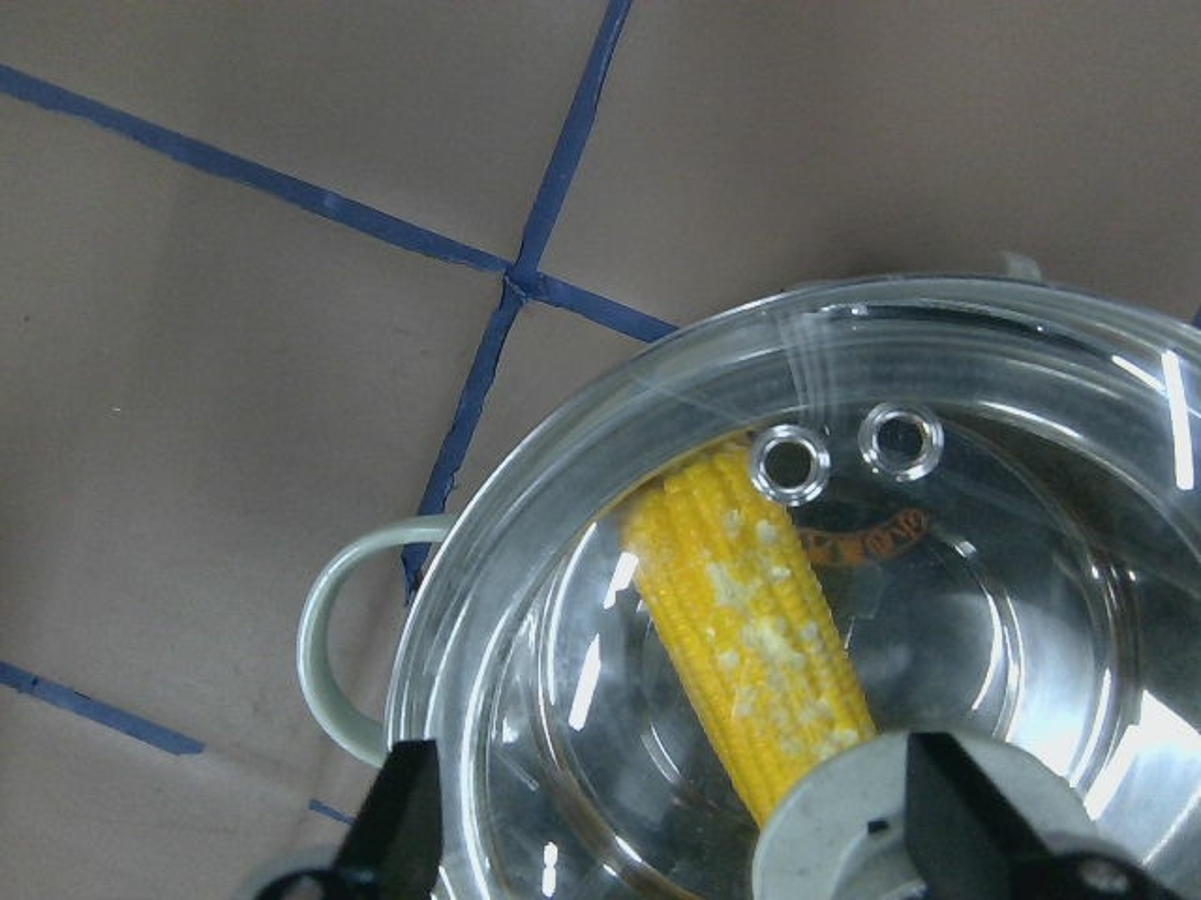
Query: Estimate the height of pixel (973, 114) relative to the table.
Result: ~0.0 cm.
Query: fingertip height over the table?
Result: ~18.5 cm.
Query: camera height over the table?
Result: ~33.5 cm.
